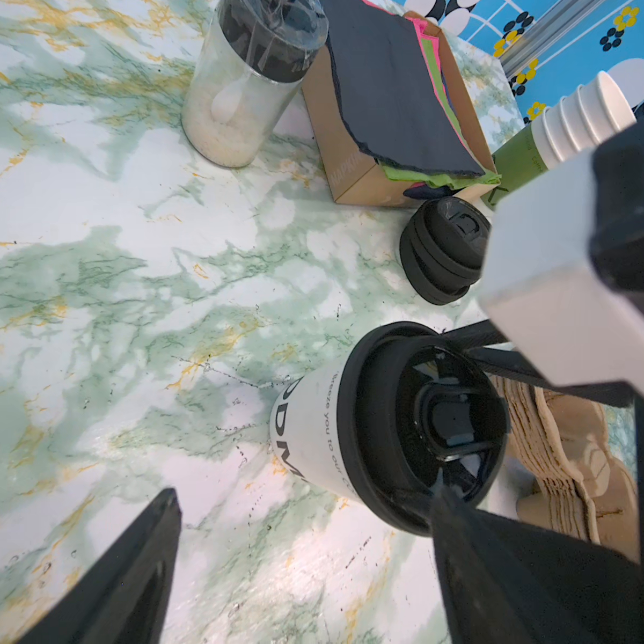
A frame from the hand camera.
left or right from the fingertips to the black sip lid at pixel (430, 424): Right
the black sip lid at pixel (430, 424) along-axis distance ahead of gripper: 5.1 cm
